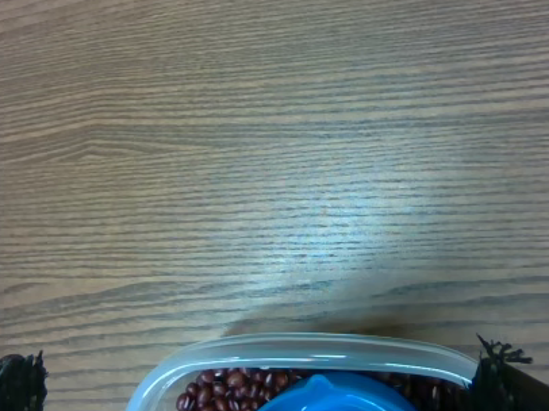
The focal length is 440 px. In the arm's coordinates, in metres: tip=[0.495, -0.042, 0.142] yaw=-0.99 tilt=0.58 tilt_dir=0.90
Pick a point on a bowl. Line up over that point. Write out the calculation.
Bowl: at (300, 350)
Where the gripper would land: (301, 332)
Offset right in the picture ~ 0.000 m
Offset up in the picture ~ -0.006 m
Picture right, in the arm's axes = (cos(yaw), sin(yaw)) = (cos(-0.99), sin(-0.99)) = (0.549, -0.836)
Picture up, in the arm's axes = (-sin(yaw), cos(yaw)) = (0.836, 0.549)
Move = offset right * picture right + offset up * picture up = 0.000 * (0.549, -0.836) + (-0.006) * (0.836, 0.549) = (-0.005, -0.003) m
Goal = tip + move = (0.495, -0.042) + (-0.005, -0.003) = (0.490, -0.045) m
Length of the move = sqrt((-0.005)**2 + (-0.003)**2) = 0.006 m
Lined up to begin with (within 0.02 m)? 0.006 < 0.02, so yes
